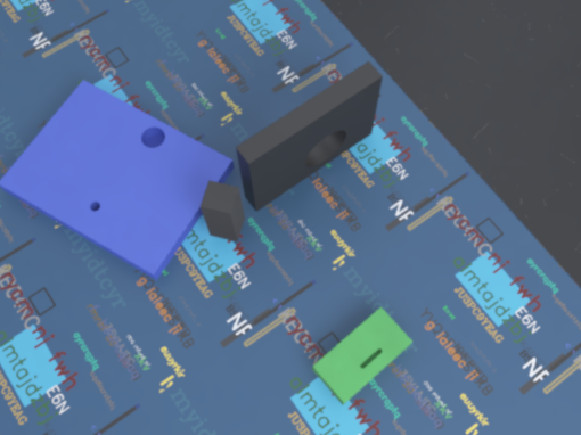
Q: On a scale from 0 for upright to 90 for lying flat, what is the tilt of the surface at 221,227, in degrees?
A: 0
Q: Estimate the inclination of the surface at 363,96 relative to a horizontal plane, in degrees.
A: 89
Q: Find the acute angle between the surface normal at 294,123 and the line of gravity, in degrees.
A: 0
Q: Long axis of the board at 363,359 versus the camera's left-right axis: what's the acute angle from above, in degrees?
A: 40
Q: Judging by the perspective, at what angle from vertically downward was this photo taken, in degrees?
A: 22
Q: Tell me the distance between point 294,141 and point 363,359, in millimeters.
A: 203
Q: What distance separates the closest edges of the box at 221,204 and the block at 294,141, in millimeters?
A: 13
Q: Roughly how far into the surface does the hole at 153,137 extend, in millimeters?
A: 17
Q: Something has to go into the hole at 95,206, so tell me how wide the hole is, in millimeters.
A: 10
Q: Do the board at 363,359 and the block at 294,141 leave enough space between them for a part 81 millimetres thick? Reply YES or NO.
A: YES.
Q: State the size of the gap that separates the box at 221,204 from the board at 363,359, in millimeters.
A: 140
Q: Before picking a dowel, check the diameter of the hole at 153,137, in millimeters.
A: 24
